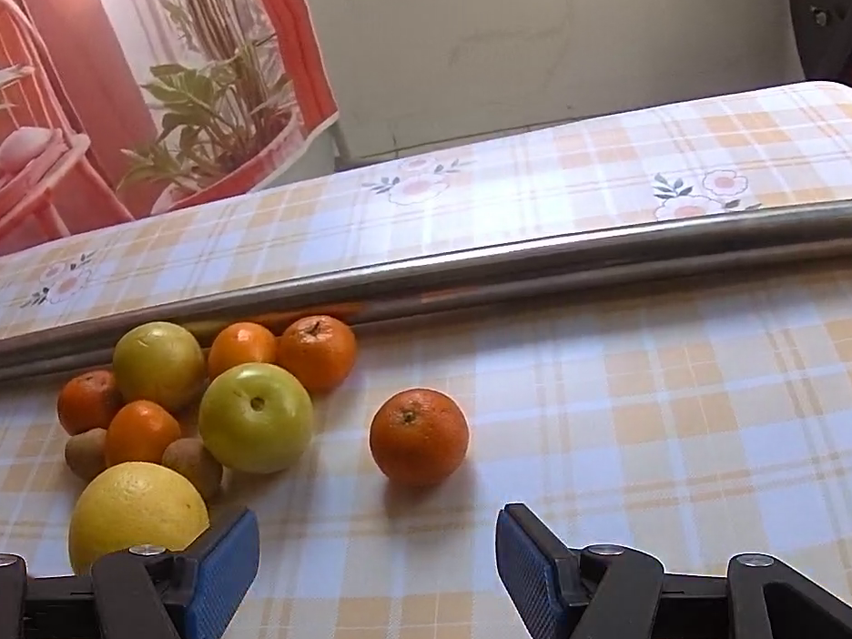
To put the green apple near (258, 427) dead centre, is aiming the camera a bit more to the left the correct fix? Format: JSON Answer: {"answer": "yes"}
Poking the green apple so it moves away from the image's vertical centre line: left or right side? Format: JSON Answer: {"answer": "right"}
